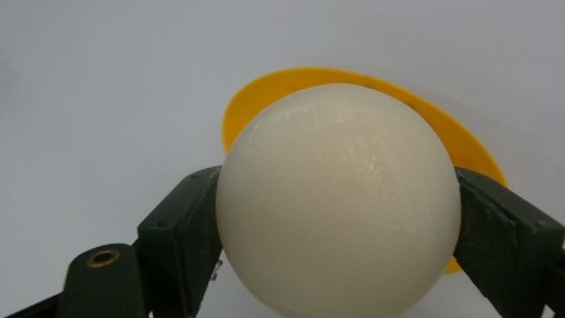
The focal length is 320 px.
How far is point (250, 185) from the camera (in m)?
0.080
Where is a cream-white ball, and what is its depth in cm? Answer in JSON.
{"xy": [339, 202], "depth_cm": 7.6}
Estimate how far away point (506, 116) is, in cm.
17.9
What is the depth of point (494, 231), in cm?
7.4
